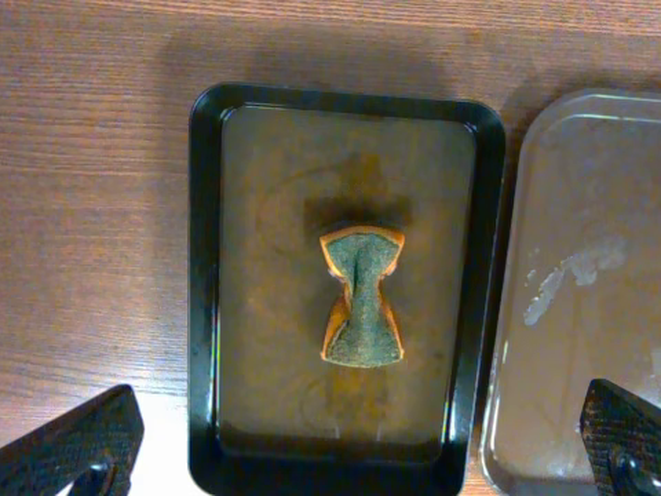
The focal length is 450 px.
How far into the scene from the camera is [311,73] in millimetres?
300

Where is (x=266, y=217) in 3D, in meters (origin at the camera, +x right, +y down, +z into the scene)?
(-0.043, -0.021, 0.314)

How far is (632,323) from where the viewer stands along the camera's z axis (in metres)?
0.309

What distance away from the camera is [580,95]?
0.920ft

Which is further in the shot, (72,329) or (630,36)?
(72,329)

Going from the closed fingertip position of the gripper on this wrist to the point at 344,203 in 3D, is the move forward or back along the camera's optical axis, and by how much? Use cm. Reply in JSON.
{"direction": "forward", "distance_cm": 21.4}

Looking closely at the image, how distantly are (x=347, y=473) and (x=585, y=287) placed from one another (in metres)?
0.223

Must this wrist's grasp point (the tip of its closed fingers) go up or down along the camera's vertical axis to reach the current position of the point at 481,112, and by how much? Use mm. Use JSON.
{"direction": "up", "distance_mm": 115}

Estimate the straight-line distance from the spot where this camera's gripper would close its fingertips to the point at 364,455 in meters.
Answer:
0.276

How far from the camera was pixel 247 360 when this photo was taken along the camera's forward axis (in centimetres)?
33.3

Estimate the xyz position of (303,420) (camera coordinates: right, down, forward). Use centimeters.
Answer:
(-2.0, 13.0, 33.9)

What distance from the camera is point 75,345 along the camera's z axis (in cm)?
34.4

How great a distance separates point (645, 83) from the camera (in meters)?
0.283

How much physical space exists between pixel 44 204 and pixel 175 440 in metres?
0.197

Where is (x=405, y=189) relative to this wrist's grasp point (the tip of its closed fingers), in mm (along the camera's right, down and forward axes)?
(45, -74, 209)

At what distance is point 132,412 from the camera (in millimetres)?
96

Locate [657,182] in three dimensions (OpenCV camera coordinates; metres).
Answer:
(0.228, -0.046, 0.291)

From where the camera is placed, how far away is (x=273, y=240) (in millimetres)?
317

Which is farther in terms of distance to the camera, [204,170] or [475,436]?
[475,436]

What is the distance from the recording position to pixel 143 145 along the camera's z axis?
316 mm

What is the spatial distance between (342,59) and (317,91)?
45 millimetres

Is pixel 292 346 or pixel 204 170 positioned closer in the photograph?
pixel 204 170

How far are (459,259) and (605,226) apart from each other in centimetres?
10.6

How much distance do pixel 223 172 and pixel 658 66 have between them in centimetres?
30.3

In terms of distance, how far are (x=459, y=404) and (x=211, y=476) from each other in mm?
184
